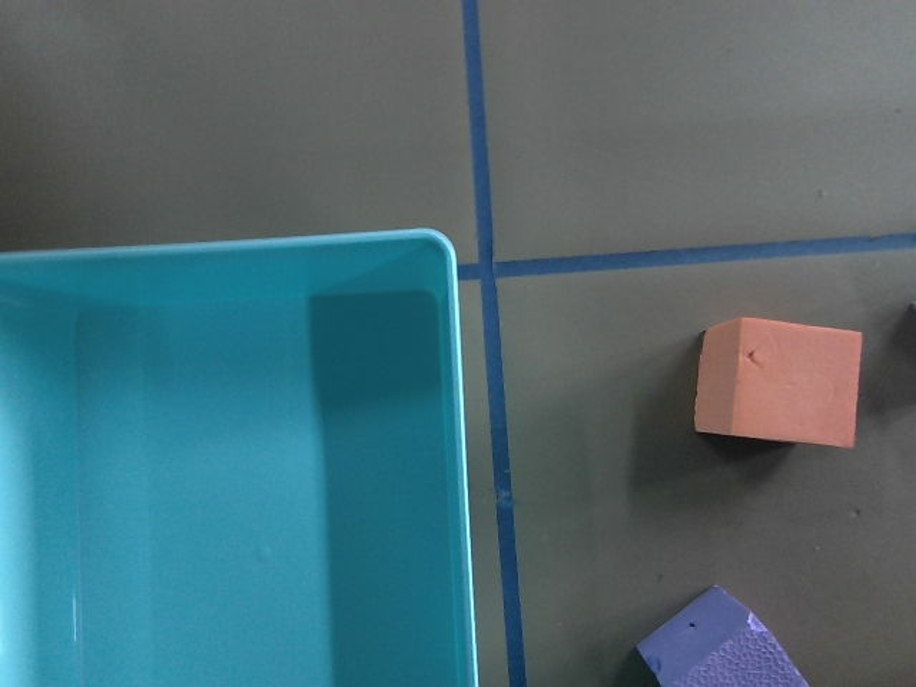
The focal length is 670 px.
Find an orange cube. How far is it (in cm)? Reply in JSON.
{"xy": [777, 379], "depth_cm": 33.9}
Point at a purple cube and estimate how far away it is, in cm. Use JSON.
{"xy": [713, 644], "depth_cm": 33.6}
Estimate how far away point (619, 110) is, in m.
0.408
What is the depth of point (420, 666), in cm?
38.3
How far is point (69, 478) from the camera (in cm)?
38.4
